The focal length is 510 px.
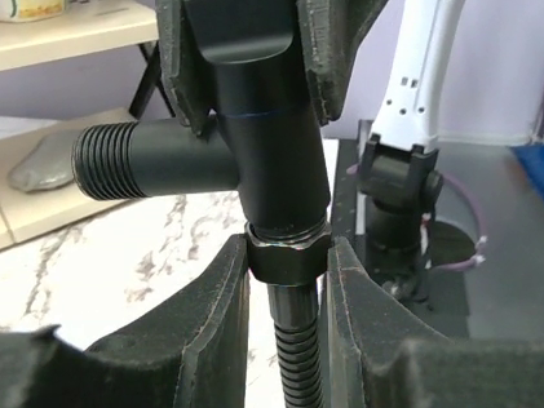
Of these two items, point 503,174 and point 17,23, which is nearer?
point 17,23

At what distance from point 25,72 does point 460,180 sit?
0.744 m

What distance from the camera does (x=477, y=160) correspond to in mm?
770

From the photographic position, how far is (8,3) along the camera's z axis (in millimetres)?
602

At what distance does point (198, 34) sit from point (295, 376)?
0.354 feet

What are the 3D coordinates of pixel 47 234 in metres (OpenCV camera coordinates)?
(-0.278, 0.037, 0.652)

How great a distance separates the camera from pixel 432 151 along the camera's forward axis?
1.676ft

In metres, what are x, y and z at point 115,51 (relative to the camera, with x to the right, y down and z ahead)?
(-0.256, -0.253, 0.847)

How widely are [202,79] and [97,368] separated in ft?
0.270

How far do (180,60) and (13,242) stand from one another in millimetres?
599

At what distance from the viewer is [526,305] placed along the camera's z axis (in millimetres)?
533

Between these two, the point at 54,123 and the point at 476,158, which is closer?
the point at 476,158

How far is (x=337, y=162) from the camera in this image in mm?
775

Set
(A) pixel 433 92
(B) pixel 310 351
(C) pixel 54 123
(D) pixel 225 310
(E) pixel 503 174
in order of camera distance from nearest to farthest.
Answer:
1. (D) pixel 225 310
2. (B) pixel 310 351
3. (A) pixel 433 92
4. (E) pixel 503 174
5. (C) pixel 54 123

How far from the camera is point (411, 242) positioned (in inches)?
22.91

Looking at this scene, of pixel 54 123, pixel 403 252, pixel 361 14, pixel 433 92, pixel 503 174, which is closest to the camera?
pixel 361 14

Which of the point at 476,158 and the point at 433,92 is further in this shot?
the point at 476,158

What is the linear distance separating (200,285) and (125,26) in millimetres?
545

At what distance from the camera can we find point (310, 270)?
13.8cm

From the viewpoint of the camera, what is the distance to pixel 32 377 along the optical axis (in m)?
0.037

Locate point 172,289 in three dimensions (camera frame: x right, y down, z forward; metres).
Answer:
(-0.108, 0.094, 0.572)

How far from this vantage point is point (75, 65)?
2.863 ft

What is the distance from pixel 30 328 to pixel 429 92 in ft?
1.531
